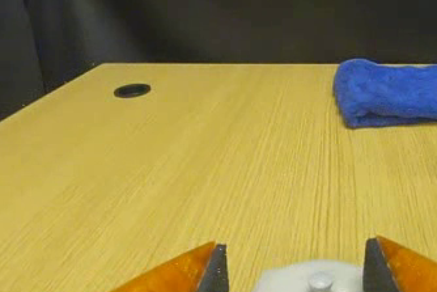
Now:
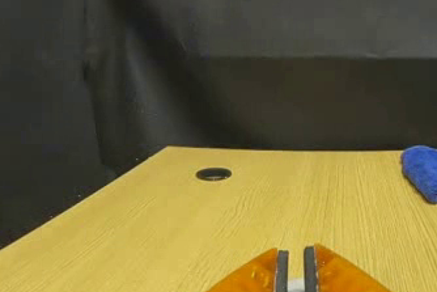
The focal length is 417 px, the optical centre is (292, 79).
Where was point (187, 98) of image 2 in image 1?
[124, 13]
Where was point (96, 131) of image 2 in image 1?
[37, 54]
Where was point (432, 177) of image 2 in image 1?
[352, 96]
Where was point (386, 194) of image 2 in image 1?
[304, 114]
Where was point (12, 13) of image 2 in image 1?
out of view
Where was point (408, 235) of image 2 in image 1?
[307, 164]
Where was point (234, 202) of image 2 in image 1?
[140, 120]
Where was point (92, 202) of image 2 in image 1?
[5, 125]
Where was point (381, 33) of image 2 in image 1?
out of view
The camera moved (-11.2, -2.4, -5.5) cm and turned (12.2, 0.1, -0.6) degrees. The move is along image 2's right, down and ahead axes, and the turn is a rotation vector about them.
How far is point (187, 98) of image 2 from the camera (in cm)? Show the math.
Same point in image 1: (124, 13)
Lens distortion: too large to triangulate
Estimated depth ≈ 80.6 cm
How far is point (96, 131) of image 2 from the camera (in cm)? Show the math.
Same point in image 1: (37, 54)
Lens distortion: too large to triangulate
Estimated depth ≈ 80.2 cm
